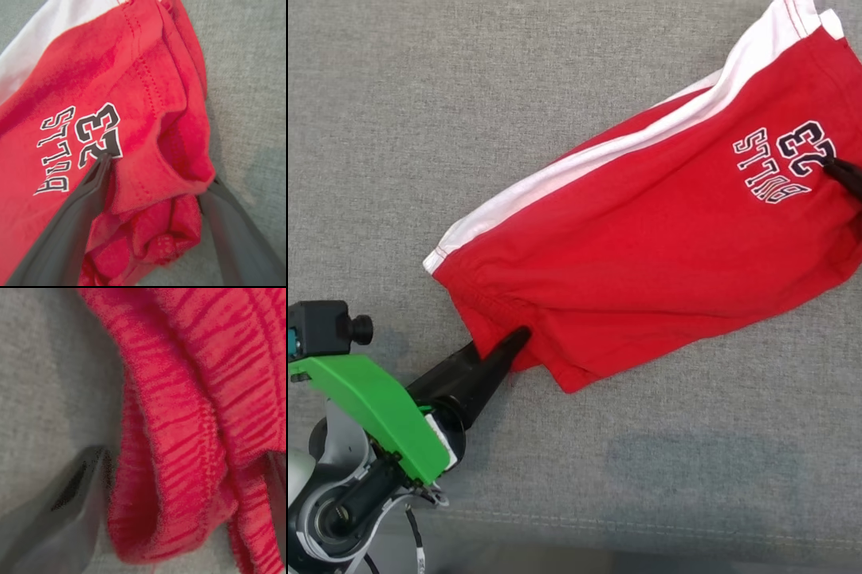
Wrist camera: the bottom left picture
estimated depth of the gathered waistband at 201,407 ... 3.4 inches.
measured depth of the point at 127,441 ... 3.5 inches.
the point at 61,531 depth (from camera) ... 2.9 inches.
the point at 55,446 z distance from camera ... 3.2 inches.
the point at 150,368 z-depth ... 3.2 inches.
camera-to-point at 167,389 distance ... 3.3 inches.
